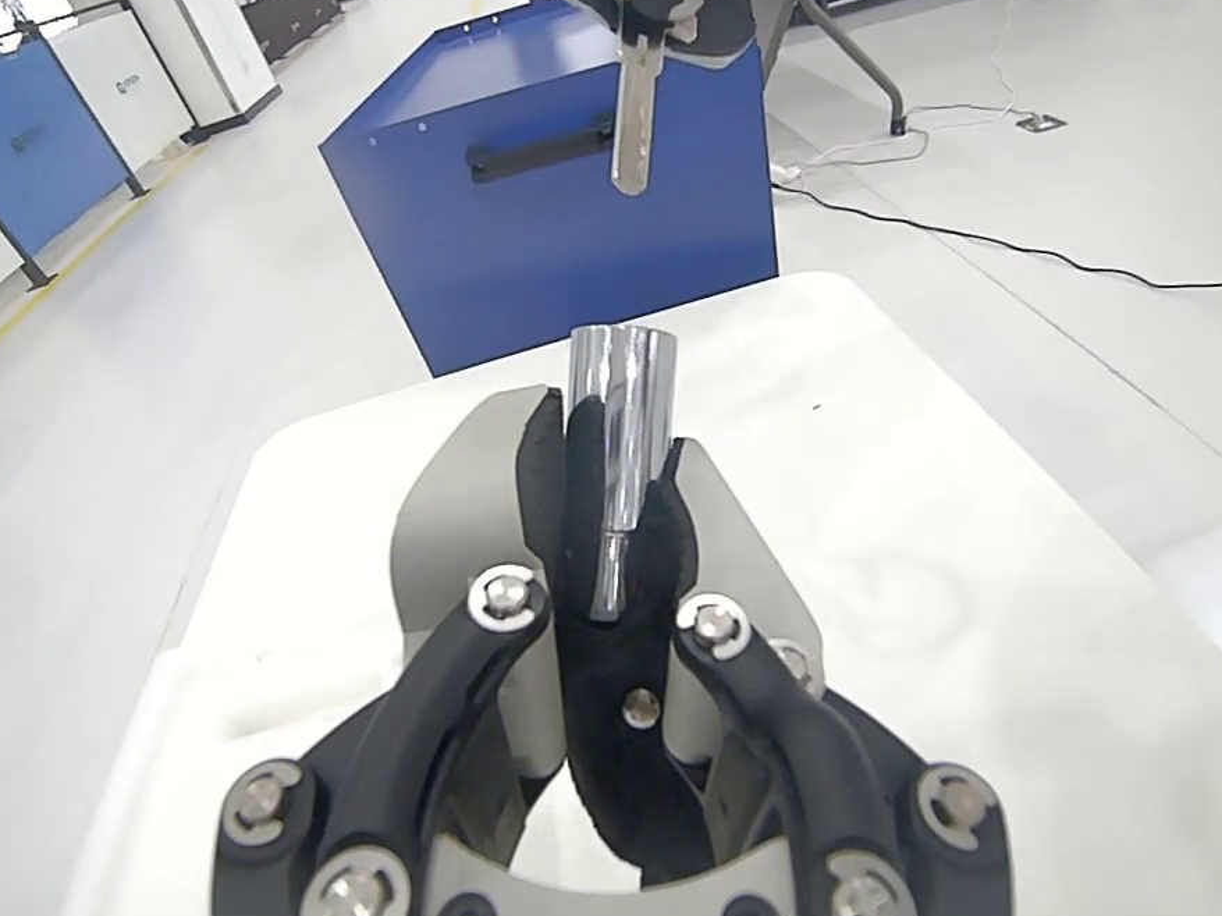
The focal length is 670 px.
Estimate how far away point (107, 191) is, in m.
4.117
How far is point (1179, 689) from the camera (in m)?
0.294
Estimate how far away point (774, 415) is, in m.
0.509
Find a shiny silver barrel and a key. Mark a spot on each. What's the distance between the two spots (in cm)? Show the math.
Shiny silver barrel: at (622, 368), depth ≈ 12.1 cm
Key: at (640, 56), depth ≈ 13.0 cm
Offset in the image plane ≈ 6.4 cm
Depth offset = 13.0 - 12.1 = 0.9 cm
Total distance = √(offset in the image plane² + depth offset²) = √(6.4² + 0.9²) = 6.5 cm
